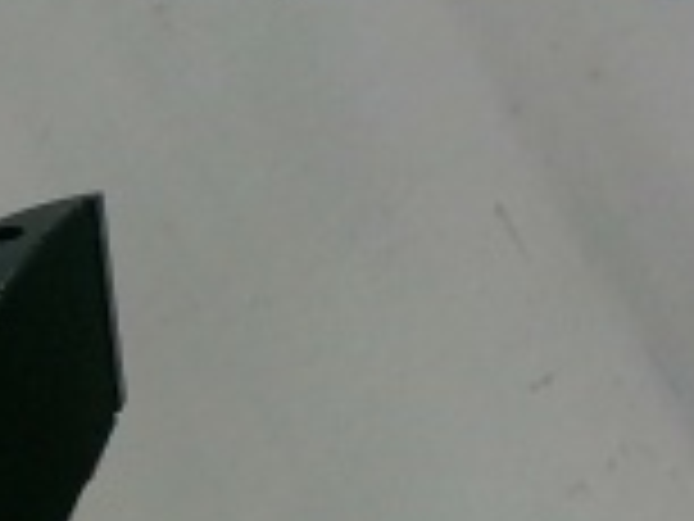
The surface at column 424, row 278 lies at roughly 26.0cm from the camera.
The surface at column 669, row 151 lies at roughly 24.4cm from the camera.
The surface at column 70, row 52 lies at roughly 28.7cm from the camera.
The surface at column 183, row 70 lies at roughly 27.8cm from the camera.
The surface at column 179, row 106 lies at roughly 27.8cm from the camera.
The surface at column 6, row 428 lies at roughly 8.2cm from the camera.
